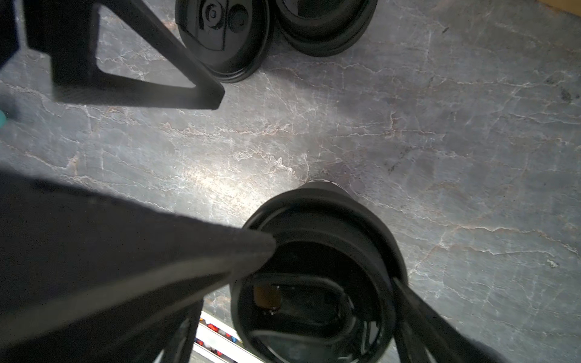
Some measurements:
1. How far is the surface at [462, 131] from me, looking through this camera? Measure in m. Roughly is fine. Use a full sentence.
The z-distance from the camera to the surface at [462, 131] is 0.18 m.
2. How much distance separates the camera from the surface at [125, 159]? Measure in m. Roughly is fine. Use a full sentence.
From the viewpoint of this photo, the surface at [125, 159] is 0.23 m away.
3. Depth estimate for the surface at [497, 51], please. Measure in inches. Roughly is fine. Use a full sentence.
The z-distance from the camera to the surface at [497, 51] is 7 in.
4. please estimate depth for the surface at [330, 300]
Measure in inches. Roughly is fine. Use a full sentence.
Measured from the camera, the surface at [330, 300] is 3 in away.
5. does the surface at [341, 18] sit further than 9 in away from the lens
No.
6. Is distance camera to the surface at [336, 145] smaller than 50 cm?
Yes.
